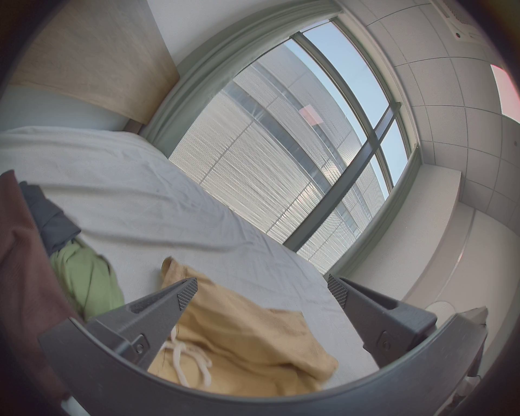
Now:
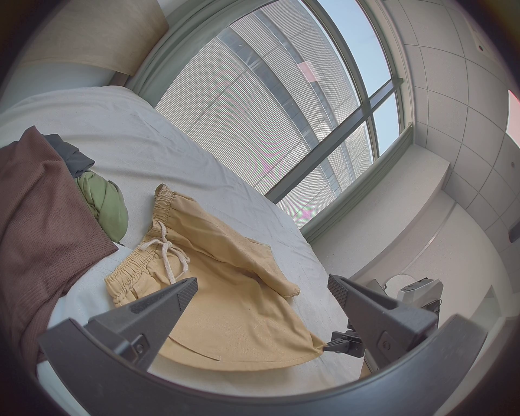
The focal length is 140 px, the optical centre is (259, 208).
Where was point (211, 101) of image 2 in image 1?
[223, 151]
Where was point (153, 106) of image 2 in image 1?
[167, 157]
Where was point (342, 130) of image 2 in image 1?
[354, 168]
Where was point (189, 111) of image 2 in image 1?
[203, 162]
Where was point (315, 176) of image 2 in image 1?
[333, 220]
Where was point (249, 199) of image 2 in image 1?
[269, 254]
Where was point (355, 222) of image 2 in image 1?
[380, 259]
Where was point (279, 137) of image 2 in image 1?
[293, 183]
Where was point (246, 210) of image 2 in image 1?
[269, 269]
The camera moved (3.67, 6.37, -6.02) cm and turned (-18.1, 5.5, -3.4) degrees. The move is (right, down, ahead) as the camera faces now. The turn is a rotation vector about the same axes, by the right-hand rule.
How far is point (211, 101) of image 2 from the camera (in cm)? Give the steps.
Match in image 1: (223, 151)
Lens distortion: too large to triangulate
Estimated depth ≈ 85.2 cm
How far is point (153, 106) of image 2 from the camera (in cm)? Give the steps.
Match in image 1: (167, 157)
Lens distortion: too large to triangulate
Estimated depth ≈ 65.4 cm
